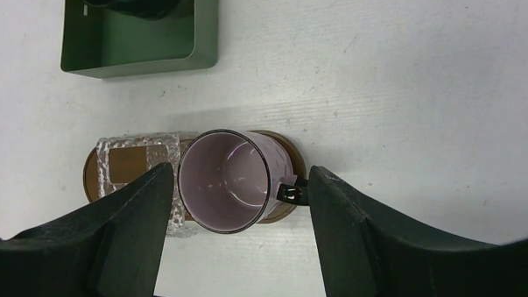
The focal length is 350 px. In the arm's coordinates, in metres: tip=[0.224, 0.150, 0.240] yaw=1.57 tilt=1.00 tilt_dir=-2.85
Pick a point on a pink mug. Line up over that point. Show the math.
Pink mug: pixel (236, 175)
Spot straight below the gripper: (333, 160)
Error right in the image ≈ -0.099 m
Error up in the image ≈ -0.017 m
Image right, in the arm's axes = (cos(yaw), sin(yaw)) = (cos(1.57), sin(1.57)) = (0.001, 1.000)
Image up, in the arm's axes = (-sin(yaw), cos(yaw)) = (-1.000, 0.001)
Move = error right · image right + error up · image up = -0.099 · (0.001, 1.000) + (-0.017) · (-1.000, 0.001) = (0.017, -0.099) m
Target = tip + move = (0.224, 0.150) + (0.017, -0.099) = (0.241, 0.051) m
Distance to move = √(0.017² + (-0.099)²) = 0.100 m
Lined up already (within 0.02 m)? 0.100 ≥ 0.02, so no
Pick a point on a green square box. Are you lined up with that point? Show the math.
Green square box: pixel (106, 44)
Spot straight below the gripper: (333, 160)
Error right in the image ≈ -0.322 m
Error up in the image ≈ 0.165 m
Image right, in the arm's axes = (cos(yaw), sin(yaw)) = (cos(1.57), sin(1.57)) = (0.001, 1.000)
Image up, in the arm's axes = (-sin(yaw), cos(yaw)) = (-1.000, 0.001)
Move = error right · image right + error up · image up = -0.322 · (0.001, 1.000) + 0.165 · (-1.000, 0.001) = (-0.165, -0.322) m
Target = tip + move = (0.224, 0.150) + (-0.165, -0.322) = (0.059, -0.172) m
Distance to move = √((-0.165)² + (-0.322)²) = 0.362 m
Lined up (within 0.02 m)? 0.362 ≥ 0.02, so no
